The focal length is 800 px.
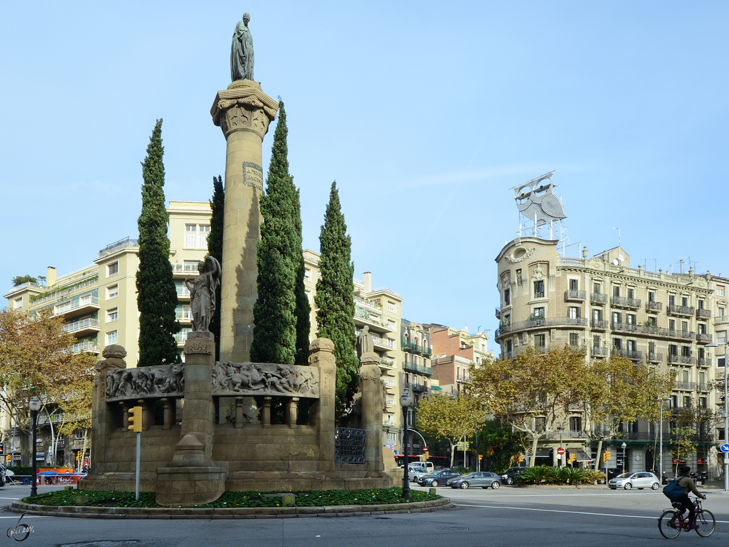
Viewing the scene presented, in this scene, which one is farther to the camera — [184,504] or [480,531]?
[184,504]

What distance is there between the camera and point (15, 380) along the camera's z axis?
54844 mm

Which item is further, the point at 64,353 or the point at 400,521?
the point at 64,353

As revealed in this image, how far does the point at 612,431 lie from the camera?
205 feet

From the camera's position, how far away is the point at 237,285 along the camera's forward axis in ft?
97.7

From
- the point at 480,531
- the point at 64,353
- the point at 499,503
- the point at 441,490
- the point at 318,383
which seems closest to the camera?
the point at 480,531

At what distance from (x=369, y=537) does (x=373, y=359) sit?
13.5 metres

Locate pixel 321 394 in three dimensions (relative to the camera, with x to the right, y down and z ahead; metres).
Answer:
(-1.40, 3.95, 26.20)

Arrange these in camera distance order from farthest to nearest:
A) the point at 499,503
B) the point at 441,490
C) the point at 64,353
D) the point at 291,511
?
1. the point at 64,353
2. the point at 441,490
3. the point at 499,503
4. the point at 291,511

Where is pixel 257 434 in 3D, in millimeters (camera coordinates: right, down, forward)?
(-3303, 4978, 24812)

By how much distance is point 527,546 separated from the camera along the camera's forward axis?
14.9 metres

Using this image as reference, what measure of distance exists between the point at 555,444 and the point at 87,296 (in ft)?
153

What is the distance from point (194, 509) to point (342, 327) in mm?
12085

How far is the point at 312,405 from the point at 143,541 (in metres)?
11.5

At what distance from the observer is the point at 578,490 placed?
158 ft

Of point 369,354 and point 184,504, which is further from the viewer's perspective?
point 369,354

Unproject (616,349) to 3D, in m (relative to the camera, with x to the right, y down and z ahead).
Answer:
(24.80, 7.49, 78.69)

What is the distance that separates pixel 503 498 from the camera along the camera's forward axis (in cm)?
3656

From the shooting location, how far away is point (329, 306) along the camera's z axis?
105 feet

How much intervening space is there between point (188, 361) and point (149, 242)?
10221 millimetres

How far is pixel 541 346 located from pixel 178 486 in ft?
200

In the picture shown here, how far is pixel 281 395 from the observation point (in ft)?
83.0

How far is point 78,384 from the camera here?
56.2 metres
